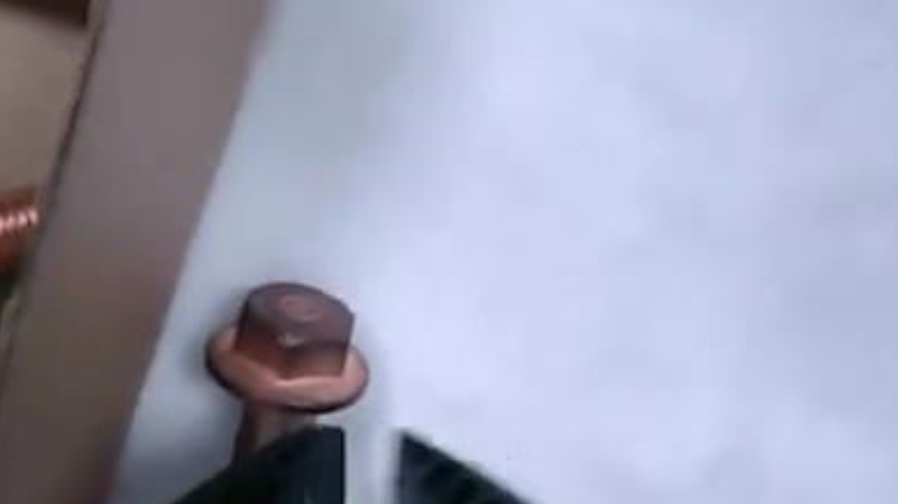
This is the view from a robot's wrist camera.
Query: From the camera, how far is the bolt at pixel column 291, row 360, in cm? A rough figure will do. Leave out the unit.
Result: 13
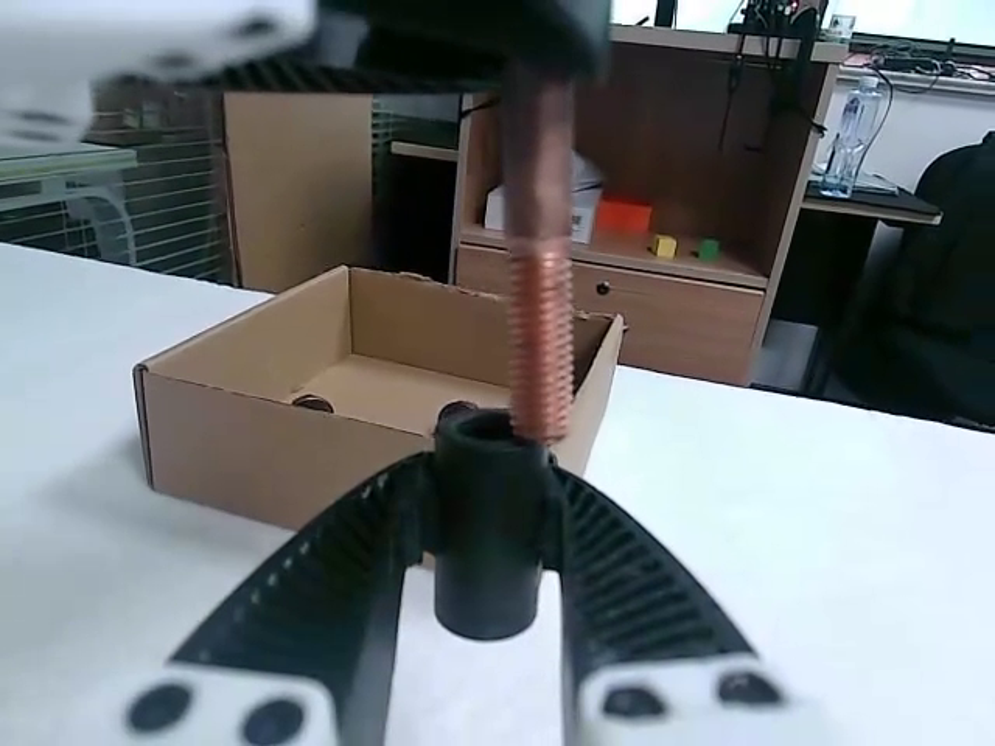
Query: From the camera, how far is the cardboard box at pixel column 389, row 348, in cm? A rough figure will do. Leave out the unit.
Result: 38
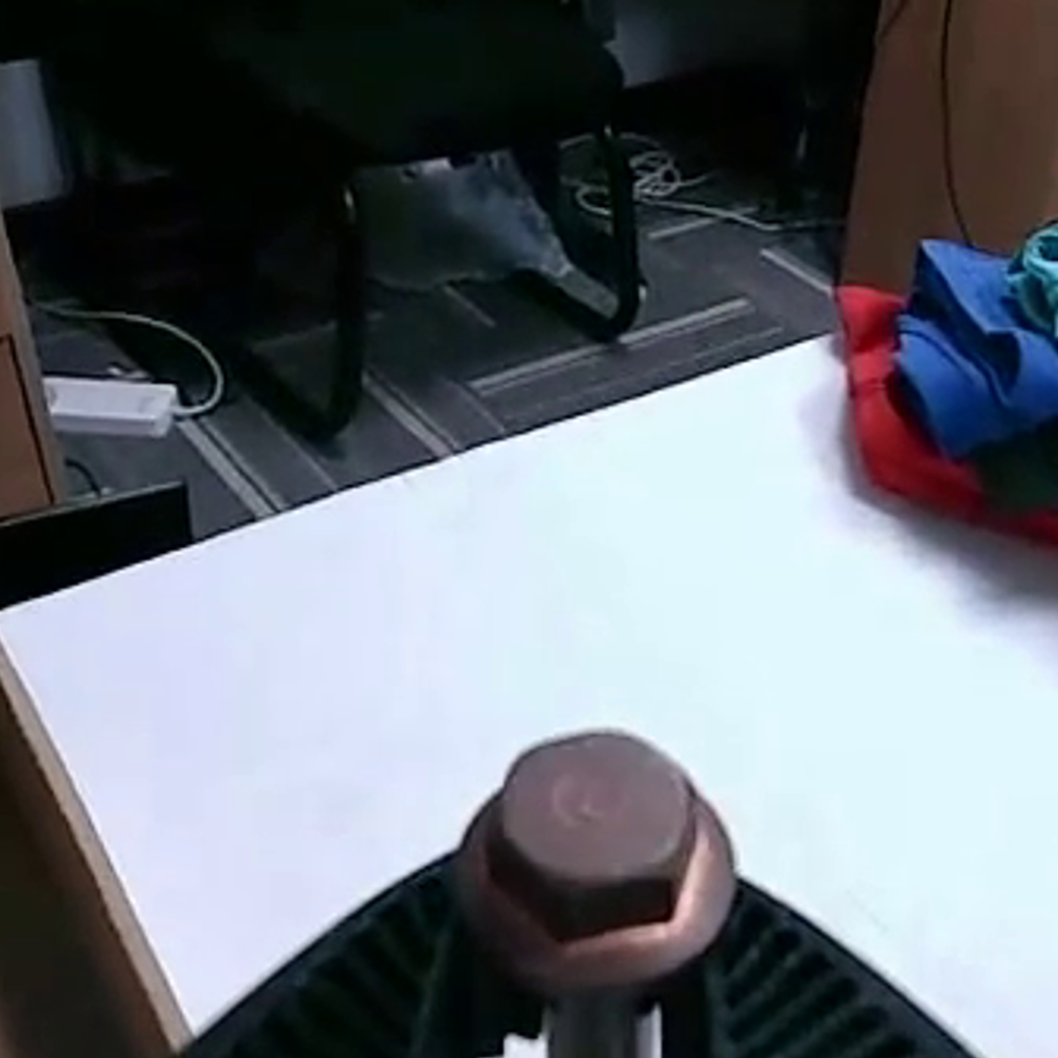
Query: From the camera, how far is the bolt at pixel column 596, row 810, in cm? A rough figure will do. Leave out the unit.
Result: 12
